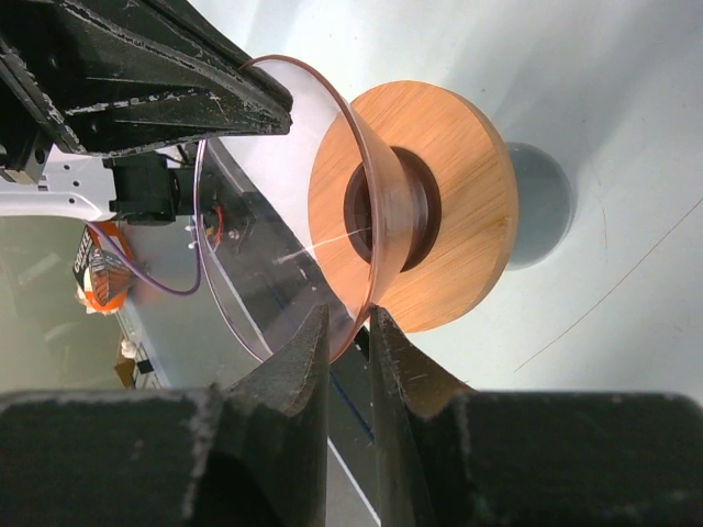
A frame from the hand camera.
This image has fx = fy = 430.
Operator: which one is more distant the spot at pixel (141, 354) or the spot at pixel (524, 366)
Robot: the spot at pixel (141, 354)
Operator: As seen in the photo, which lies farther from the camera: the spot at pixel (622, 390) or the spot at pixel (503, 259)?
Robot: the spot at pixel (622, 390)
Operator: Let me check the distance from the spot at pixel (141, 354) to the spot at pixel (503, 259). No need to be exact.
Robot: 36 in
